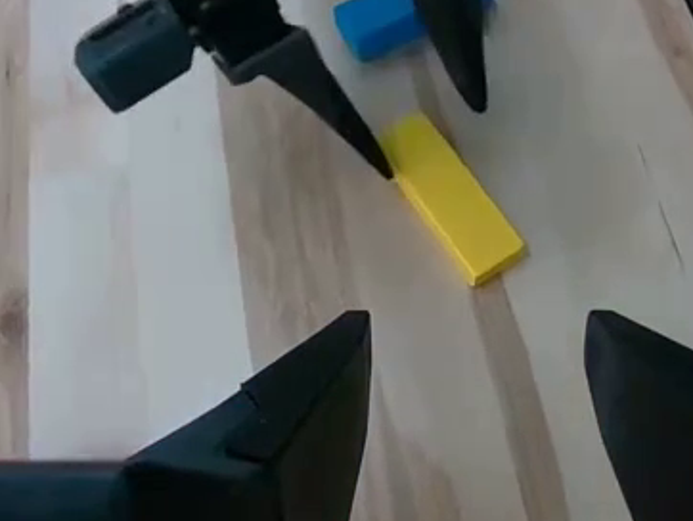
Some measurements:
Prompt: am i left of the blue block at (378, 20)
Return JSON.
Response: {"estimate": false}

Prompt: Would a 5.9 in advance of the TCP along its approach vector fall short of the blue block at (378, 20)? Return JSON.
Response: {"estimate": true}

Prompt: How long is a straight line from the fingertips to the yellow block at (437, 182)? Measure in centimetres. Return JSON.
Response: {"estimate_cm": 14.9}

